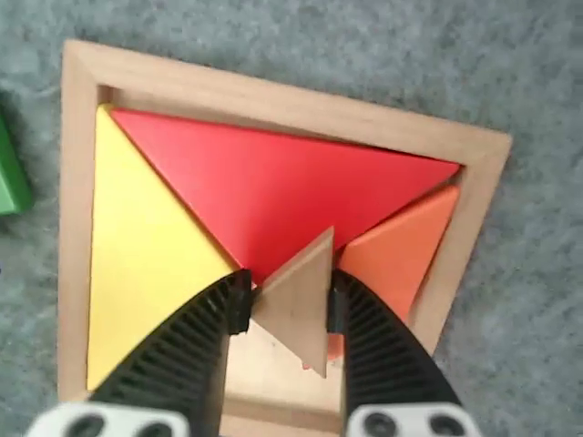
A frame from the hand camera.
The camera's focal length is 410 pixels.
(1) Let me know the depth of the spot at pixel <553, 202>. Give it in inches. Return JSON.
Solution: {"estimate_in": 5.3}
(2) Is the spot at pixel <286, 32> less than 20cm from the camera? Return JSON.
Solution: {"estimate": true}
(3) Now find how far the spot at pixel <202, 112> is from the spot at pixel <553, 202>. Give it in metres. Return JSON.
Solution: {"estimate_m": 0.116}
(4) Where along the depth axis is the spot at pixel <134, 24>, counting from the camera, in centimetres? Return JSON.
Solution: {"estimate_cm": 12.5}
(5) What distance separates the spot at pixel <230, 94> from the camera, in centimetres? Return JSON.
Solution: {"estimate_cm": 12.1}
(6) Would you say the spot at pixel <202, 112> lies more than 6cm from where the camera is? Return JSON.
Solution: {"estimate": true}
